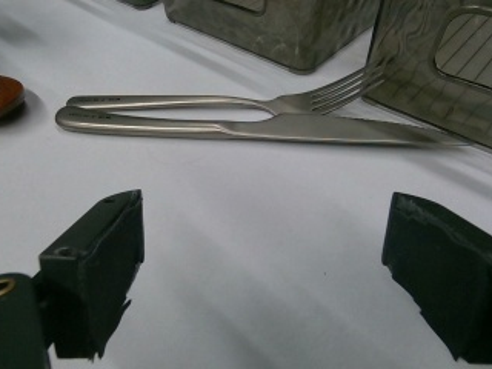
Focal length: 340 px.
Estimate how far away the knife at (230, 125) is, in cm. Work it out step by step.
True size ~ 21.8 cm
Edge pixels: (56, 119), (443, 133)
Apparent size = sqrt((443 - 56)**2 + (133 - 119)**2) = 387 px
Distance from the camera = focal length * true size / apparent size = 340 * 21.8 / 387 = 19.2 cm
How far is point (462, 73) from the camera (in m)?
0.209
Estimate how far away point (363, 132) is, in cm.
17.4
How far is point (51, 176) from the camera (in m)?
0.181
